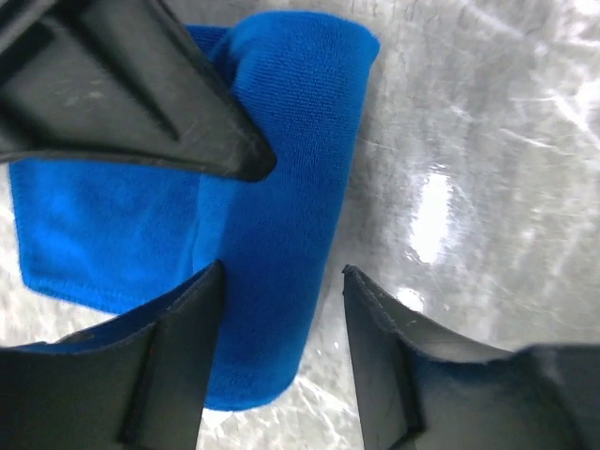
1. Robot, how far are your fingertips from the blue towel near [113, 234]? Report lengths in mm. No need to be exact. Reply in plain English.
The Euclidean distance from the gripper fingertips to the blue towel is 107 millimeters.
